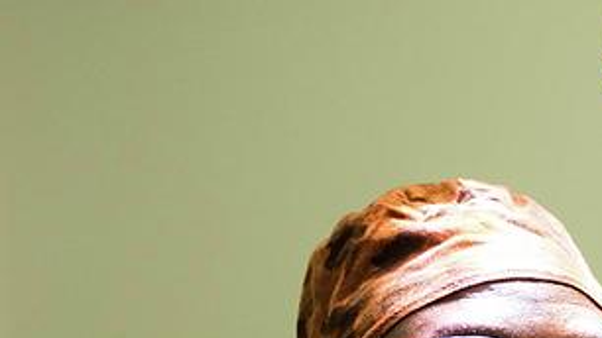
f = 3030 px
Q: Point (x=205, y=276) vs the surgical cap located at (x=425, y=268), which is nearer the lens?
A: The surgical cap located at (x=425, y=268).
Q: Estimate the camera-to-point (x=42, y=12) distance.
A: Roughly 3.2 m.
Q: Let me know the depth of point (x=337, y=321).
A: Roughly 1.7 m.
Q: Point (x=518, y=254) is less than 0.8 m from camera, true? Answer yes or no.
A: No.
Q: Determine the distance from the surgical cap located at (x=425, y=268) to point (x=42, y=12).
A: Roughly 1.7 m.
